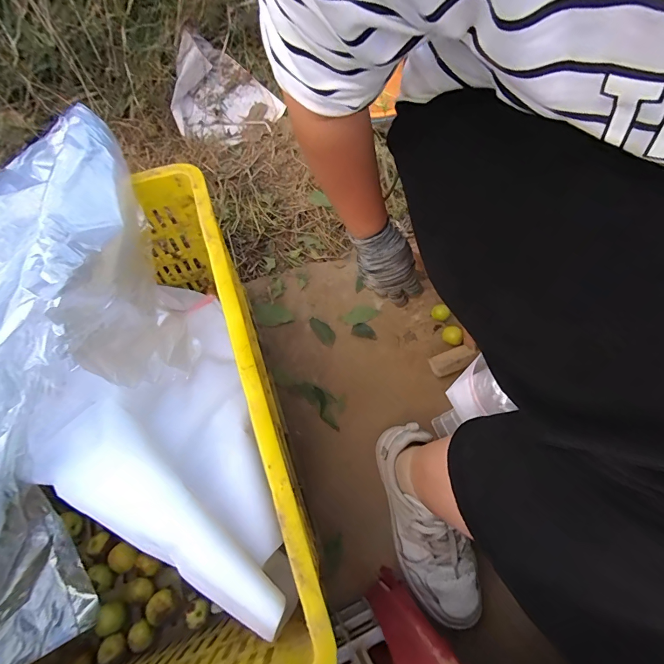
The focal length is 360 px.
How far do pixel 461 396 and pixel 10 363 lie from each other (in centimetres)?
43.5

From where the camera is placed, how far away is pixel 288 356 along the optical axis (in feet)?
2.079

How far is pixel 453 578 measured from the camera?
46.0 cm

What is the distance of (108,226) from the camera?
369 mm

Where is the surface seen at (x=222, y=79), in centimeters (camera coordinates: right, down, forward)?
(-26.3, -60.4, 87.2)

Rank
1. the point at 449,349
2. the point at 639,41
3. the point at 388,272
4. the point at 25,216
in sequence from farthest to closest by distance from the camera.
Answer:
the point at 449,349
the point at 388,272
the point at 25,216
the point at 639,41

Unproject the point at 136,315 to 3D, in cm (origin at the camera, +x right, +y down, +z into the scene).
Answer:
(-23.5, -2.0, 43.8)

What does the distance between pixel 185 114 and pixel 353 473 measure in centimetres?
88.2

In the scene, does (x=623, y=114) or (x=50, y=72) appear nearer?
(x=623, y=114)

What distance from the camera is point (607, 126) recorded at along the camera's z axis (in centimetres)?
17.7

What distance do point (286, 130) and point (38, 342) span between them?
724 mm

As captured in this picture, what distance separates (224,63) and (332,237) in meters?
0.516

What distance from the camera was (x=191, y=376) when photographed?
49.7 centimetres

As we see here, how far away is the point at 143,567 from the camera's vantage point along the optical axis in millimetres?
478

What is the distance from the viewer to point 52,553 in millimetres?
366

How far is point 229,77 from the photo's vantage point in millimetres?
872

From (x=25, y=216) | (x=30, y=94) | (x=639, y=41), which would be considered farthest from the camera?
(x=30, y=94)

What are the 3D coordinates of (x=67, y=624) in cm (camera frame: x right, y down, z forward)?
(-25.8, 28.5, 35.4)

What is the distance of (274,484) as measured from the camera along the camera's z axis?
0.297 m

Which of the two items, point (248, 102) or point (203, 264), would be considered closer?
point (203, 264)

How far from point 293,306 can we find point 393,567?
1.447 ft

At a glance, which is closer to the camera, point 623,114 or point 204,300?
point 623,114

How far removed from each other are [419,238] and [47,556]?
1.644 ft
